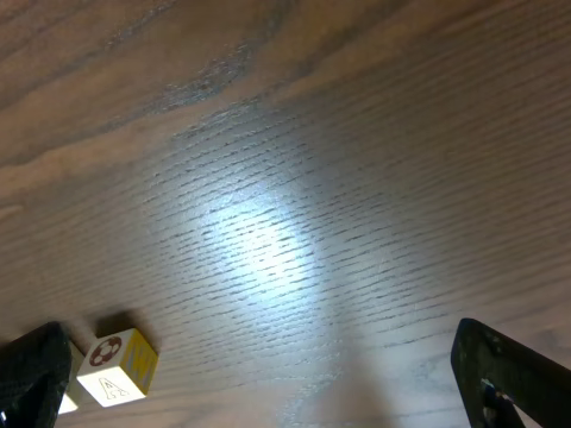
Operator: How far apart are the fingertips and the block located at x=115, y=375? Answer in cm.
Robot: 15.4 centimeters.
